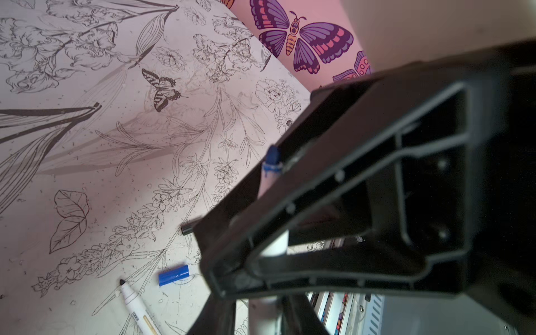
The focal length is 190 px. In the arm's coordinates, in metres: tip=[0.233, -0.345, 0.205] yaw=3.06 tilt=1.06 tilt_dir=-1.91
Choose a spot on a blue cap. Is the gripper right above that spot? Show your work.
Blue cap: at (179, 274)
Going straight down, the gripper lands at: (192, 280)
Gap right in the image: about -0.019 m
Gap up in the image: about 0.007 m
Image right, in the arm's axes = (cos(yaw), sin(yaw)) = (cos(3.06), sin(3.06)) = (-0.997, 0.082)
Image up, in the arm's axes = (-sin(yaw), cos(yaw)) = (-0.082, -0.997)
Move = gap right * image right + gap up * image up = -0.019 * (-0.997, 0.082) + 0.007 * (-0.082, -0.997) = (0.018, -0.009) m
Target = tip + move = (0.233, -0.345) + (0.018, -0.009) = (0.251, -0.354) m
Length of the move = sqrt(0.018^2 + (-0.009)^2) = 0.02012 m
Lined up (within 0.02 m)? 0.02012 >= 0.02, so no
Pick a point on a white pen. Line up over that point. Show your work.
White pen: at (134, 304)
Going straight down, the gripper lands at: (192, 280)
Gap right in the image: about -0.058 m
Gap up in the image: about -0.021 m
Image right, in the arm's axes = (cos(yaw), sin(yaw)) = (cos(3.06), sin(3.06)) = (-0.997, 0.082)
Image up, in the arm's axes = (-sin(yaw), cos(yaw)) = (-0.082, -0.997)
Move = gap right * image right + gap up * image up = -0.058 * (-0.997, 0.082) + (-0.021) * (-0.082, -0.997) = (0.060, 0.016) m
Target = tip + move = (0.233, -0.345) + (0.060, 0.016) = (0.293, -0.329) m
Length of the move = sqrt(0.060^2 + 0.016^2) = 0.062 m
Lined up before moving (within 0.02 m)? 0.062 >= 0.02, so no
